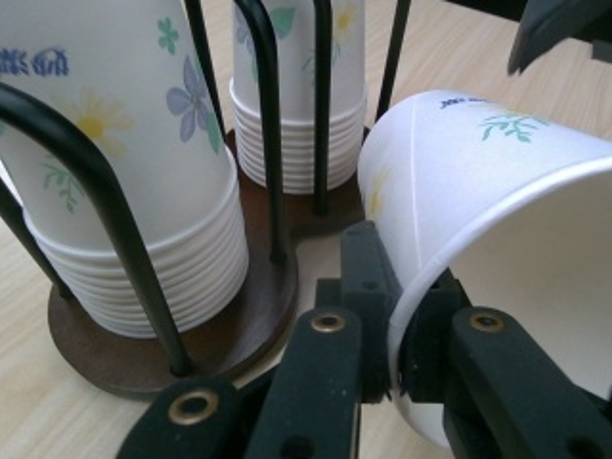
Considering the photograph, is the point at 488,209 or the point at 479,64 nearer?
the point at 488,209

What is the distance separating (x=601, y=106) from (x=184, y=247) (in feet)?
1.147

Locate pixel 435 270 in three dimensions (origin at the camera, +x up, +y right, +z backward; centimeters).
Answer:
(-0.7, 2.1, -6.6)

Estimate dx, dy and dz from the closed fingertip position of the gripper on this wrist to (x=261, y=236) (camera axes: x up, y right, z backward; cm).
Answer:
(0.4, -4.2, -9.9)

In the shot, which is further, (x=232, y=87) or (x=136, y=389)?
(x=232, y=87)

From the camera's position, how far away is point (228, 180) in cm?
15.6

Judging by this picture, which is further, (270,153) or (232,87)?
(232,87)

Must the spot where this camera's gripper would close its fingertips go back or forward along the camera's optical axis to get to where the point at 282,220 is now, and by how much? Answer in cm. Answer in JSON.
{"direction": "forward", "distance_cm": 6.9}

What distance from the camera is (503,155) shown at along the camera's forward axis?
0.067 m

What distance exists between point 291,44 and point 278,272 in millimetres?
100

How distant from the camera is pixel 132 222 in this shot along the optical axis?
100 mm

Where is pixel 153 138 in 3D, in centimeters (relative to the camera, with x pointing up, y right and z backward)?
(2.5, -4.1, -11.7)

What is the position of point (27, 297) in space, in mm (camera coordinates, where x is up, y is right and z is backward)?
(-31, -127, -202)

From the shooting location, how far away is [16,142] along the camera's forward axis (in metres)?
0.111

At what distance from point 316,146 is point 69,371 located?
0.141 m

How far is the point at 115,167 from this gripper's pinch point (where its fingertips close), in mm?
75

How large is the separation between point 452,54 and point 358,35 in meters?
0.233

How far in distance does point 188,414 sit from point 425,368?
39 mm

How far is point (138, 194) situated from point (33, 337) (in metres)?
0.110

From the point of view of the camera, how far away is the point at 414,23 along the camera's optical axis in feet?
1.362

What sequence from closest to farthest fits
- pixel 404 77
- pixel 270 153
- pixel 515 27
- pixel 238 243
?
pixel 270 153 < pixel 238 243 < pixel 404 77 < pixel 515 27

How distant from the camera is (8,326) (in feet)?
0.630

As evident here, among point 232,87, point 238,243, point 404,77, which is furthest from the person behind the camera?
point 404,77

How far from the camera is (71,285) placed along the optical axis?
0.156 m

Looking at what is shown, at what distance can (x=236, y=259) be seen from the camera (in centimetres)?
17.6

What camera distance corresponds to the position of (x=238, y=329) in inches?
6.96

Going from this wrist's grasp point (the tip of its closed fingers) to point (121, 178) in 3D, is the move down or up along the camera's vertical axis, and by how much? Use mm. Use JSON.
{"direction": "up", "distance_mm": 21}
